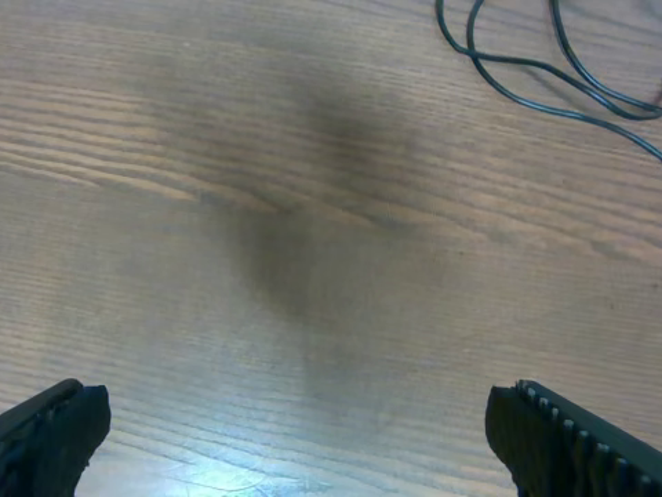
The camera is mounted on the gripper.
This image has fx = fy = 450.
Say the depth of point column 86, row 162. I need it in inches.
I'd estimate 13.2 inches.
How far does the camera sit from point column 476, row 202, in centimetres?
Depth: 35.6 centimetres.
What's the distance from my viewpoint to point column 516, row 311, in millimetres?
Somewhere near 336 millimetres.
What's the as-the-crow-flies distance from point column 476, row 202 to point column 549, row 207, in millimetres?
Roughly 58 millimetres.
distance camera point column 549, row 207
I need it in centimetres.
Around 36.0 centimetres.
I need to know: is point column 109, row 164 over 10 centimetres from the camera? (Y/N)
Y
